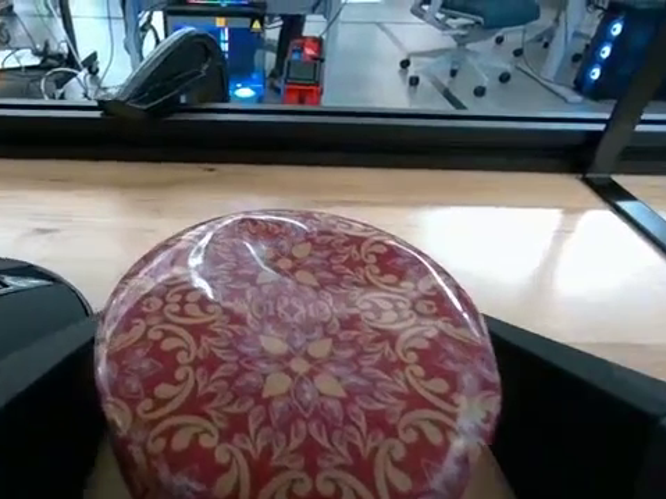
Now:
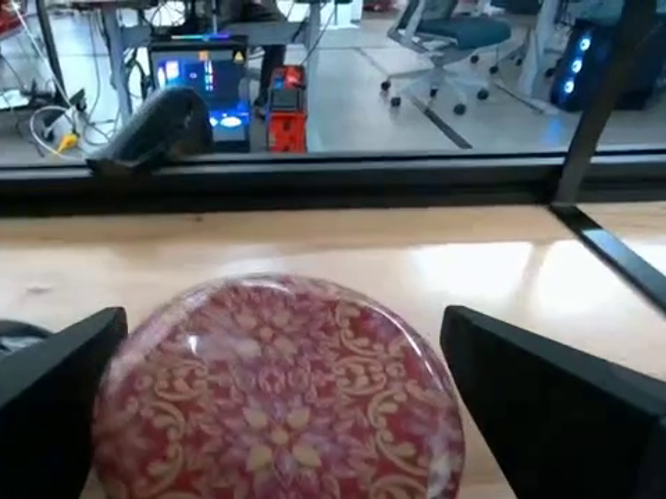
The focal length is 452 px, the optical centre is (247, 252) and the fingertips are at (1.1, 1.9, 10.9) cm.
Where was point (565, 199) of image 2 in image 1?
[600, 169]
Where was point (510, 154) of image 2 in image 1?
[547, 118]
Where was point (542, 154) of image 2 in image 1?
[581, 120]
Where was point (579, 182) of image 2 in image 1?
[617, 152]
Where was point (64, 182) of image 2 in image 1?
[74, 122]
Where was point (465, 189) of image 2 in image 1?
[493, 153]
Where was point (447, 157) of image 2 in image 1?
[477, 118]
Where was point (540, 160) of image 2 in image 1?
[578, 125]
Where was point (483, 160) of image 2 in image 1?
[516, 122]
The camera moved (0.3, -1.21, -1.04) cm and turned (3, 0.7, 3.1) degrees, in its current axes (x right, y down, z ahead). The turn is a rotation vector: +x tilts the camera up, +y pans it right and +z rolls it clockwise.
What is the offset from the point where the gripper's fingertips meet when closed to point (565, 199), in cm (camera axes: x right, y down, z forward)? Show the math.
Same point in image 1: (600, 169)
Lens distortion: small
Corrected for the turn = (600, 169) rotated by (-3, -0.7, -3.1) degrees = (584, 175)
Parallax in y = 175 - 199 = -24 px
Pixels from centre = 175 - 252 = -77 px
Depth = (focal length * move down - pixels from centre * move ahead) / parallax = (452 * (-1.21) - (-77) * (-1.04)) / (-24) = (-546.92 - 80.08) / (-24) = -627 / (-24) = 26.1 cm
Right of the camera = (x - centre x) * depth / focal length = (565 - 247) * 26.1 / 452 = 18.4 cm
Down from the camera = (y - centre y) * depth / focal length = (199 - 252) * 26.1 / 452 = -3.1 cm
From the fingertips = (right, down, depth) - fingertips = (18.4, -3.1, 26.1) - (1.1, 1.9, 10.9) = (17.3, -5.0, 15.2) cm
Is that point where the fingertips would close? no
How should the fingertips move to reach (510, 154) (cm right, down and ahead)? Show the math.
Same point in image 1: (547, 118)
Lens distortion: small
Corrected for the turn = (547, 118) rotated by (-3, -0.7, -3.1) degrees = (528, 129)
Parallax in y = 129 - 154 = -25 px
Pixels from centre = 129 - 252 = -123 px
Depth = (focal length * move down - pixels from centre * move ahead) / parallax = (452 * (-1.21) - (-123) * (-1.04)) / (-25) = (-546.92 - 127.92) / (-25) = -674.84 / (-25) = 27.0 cm
Right of the camera ≈ 15.9 cm
Down from the camera ≈ -5.9 cm
From the fingertips = (right, down, depth) - fingertips = (15.9, -5.9, 27.0) - (1.1, 1.9, 10.9) = (14.8, -7.8, 16.1) cm
Is that point where the fingertips would close? no
